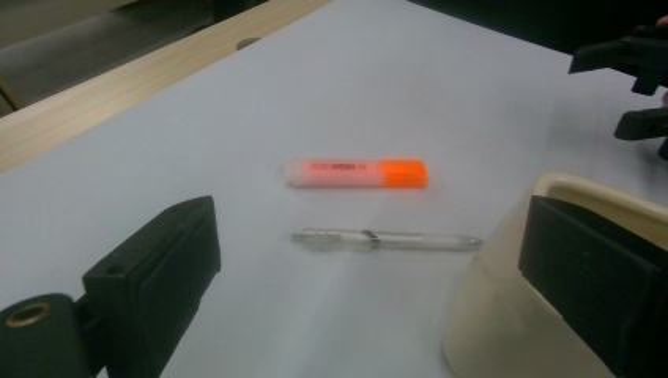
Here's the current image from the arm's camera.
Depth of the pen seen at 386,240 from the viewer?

9.8 inches

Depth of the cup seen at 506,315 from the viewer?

5.5 inches

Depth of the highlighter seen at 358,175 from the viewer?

11.0 inches

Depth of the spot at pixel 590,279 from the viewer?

2.8 inches

